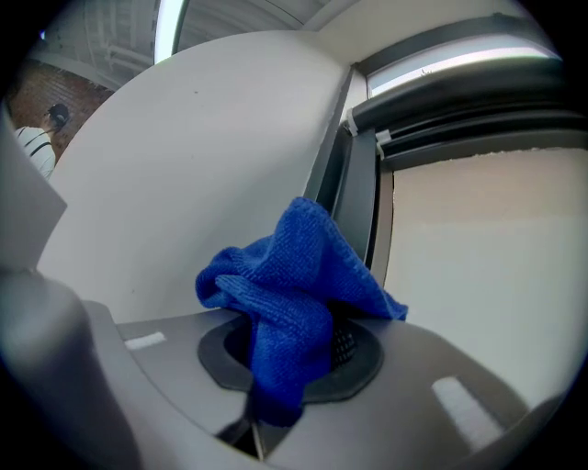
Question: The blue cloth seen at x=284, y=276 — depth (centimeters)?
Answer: About 6.5 centimeters.

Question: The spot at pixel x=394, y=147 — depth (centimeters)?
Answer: About 12.8 centimeters.

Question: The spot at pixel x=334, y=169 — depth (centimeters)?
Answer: About 17.5 centimeters.

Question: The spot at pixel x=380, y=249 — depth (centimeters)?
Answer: About 12.4 centimeters.

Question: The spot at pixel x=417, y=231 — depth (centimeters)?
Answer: About 13.6 centimeters.

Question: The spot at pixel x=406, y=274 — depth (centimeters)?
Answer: About 12.8 centimeters.

